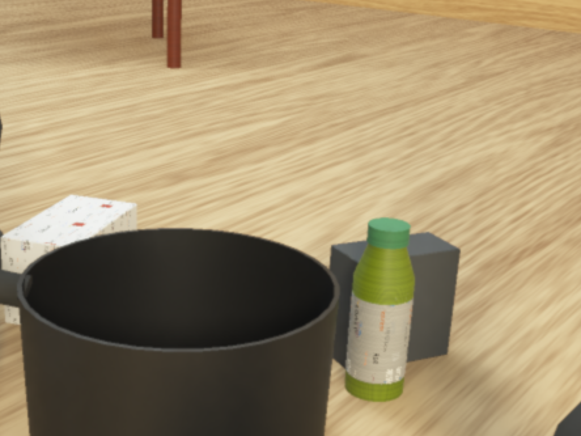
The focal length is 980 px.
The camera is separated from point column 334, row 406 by 27.7 inches.
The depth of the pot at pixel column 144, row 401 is 20.9 inches.
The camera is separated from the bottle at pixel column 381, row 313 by 27.2 inches.
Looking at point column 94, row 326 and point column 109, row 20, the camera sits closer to point column 94, row 326.
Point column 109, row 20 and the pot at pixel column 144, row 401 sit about 83.8 inches from each other.
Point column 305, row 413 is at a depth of 22.9 inches.
